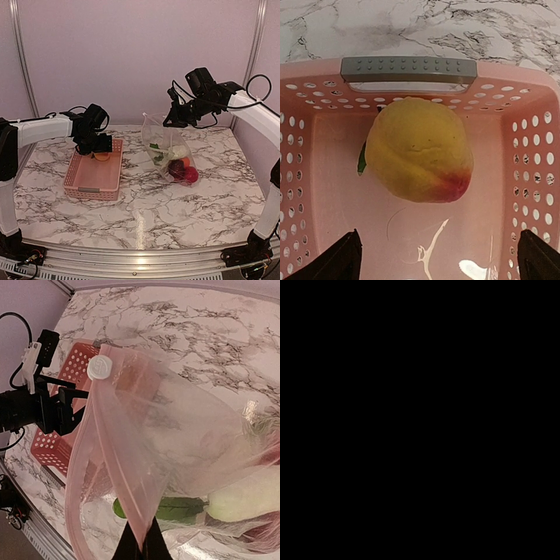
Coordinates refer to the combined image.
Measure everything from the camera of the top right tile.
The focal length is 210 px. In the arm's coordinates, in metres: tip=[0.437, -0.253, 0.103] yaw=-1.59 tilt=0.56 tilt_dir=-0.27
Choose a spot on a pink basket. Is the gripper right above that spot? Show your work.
Pink basket: pixel (531, 170)
Spot straight below the gripper: (424, 206)
Gap right in the picture ≈ 0.083 m
Gap up in the picture ≈ 0.032 m
Picture right, in the arm's axes = (cos(yaw), sin(yaw)) = (cos(-1.59), sin(-1.59)) = (-0.019, -1.000)
Picture up, in the arm's axes = (-sin(yaw), cos(yaw)) = (1.000, -0.019)
Move = gap right × picture right + gap up × picture up = 0.083 × (-0.019, -1.000) + 0.032 × (1.000, -0.019) = (0.030, -0.084) m
Goal = tip + move = (0.437, -0.253) + (0.030, -0.084) = (0.467, -0.337) m
Distance to move = √(0.030² + (-0.084)²) = 0.089 m
Lined up (within 0.02 m)? 0.089 ≥ 0.02, so no
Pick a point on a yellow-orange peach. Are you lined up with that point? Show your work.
Yellow-orange peach: pixel (417, 151)
Spot straight below the gripper: (424, 206)
Gap right in the picture ≈ -0.008 m
Gap up in the picture ≈ 0.048 m
Picture right, in the arm's axes = (cos(yaw), sin(yaw)) = (cos(-1.59), sin(-1.59)) = (-0.019, -1.000)
Picture up, in the arm's axes = (-sin(yaw), cos(yaw)) = (1.000, -0.019)
Move = gap right × picture right + gap up × picture up = -0.008 × (-0.019, -1.000) + 0.048 × (1.000, -0.019) = (0.048, 0.007) m
Goal = tip + move = (0.437, -0.253) + (0.048, 0.007) = (0.485, -0.246) m
Distance to move = √(0.048² + 0.007²) = 0.049 m
Lined up (within 0.02 m)? 0.049 ≥ 0.02, so no
